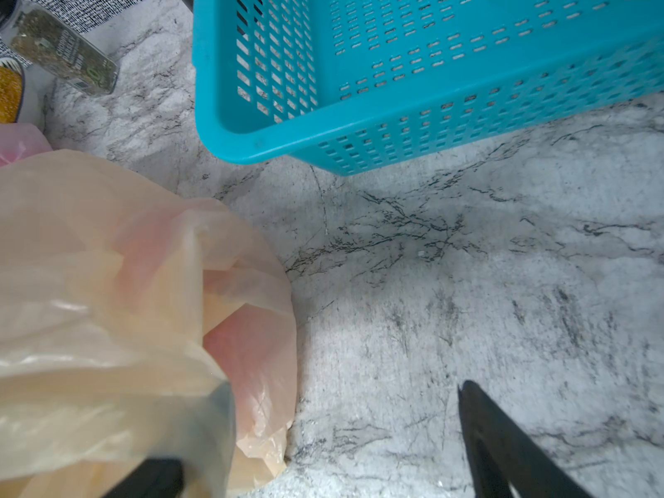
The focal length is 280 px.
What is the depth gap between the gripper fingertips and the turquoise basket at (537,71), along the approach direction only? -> 0.048 meters
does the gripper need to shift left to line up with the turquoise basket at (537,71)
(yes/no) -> No
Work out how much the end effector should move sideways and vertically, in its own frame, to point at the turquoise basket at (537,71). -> 0.064 meters right / 0.094 meters up
